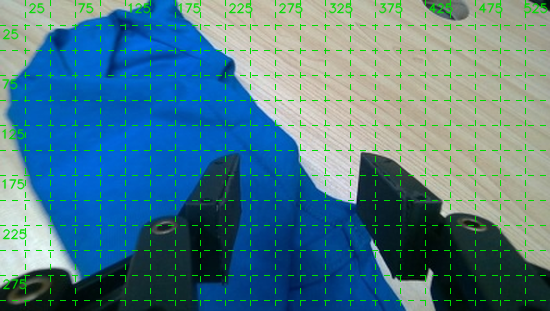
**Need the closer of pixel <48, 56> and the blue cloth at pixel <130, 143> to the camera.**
the blue cloth at pixel <130, 143>

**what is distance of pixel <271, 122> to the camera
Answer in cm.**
approx. 17.2 cm

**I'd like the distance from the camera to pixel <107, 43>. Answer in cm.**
approx. 17.4 cm

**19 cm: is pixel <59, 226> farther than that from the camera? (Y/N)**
N

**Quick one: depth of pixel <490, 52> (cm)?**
approx. 25.6 cm

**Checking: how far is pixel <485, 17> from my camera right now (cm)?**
approx. 28.0 cm

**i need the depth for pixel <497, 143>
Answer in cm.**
approx. 20.7 cm

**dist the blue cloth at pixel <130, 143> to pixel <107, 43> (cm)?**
approx. 7.7 cm

